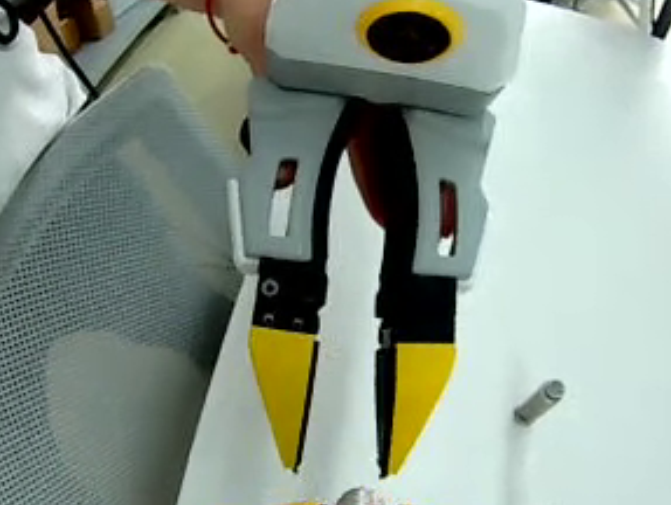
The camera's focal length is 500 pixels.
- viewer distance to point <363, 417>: 12.2 inches.
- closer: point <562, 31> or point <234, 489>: Point <234, 489>.
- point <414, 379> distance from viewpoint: 5.9 inches.
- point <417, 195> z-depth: 6.4 inches.
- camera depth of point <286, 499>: 10.9 inches.
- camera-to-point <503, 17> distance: 4.4 inches.
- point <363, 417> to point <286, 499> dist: 2.9 inches.
